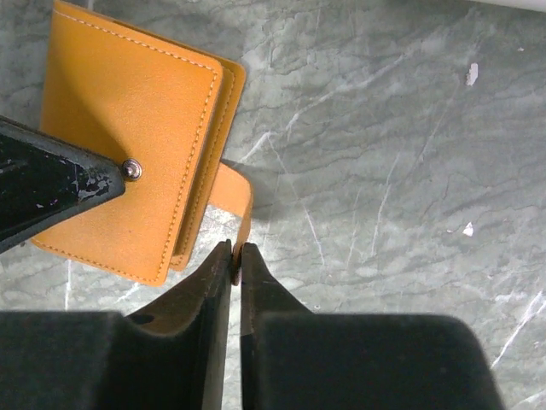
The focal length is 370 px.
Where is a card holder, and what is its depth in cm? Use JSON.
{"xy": [142, 94], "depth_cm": 13.9}
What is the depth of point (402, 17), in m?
0.139
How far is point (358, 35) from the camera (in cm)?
14.3
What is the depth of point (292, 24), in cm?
14.4
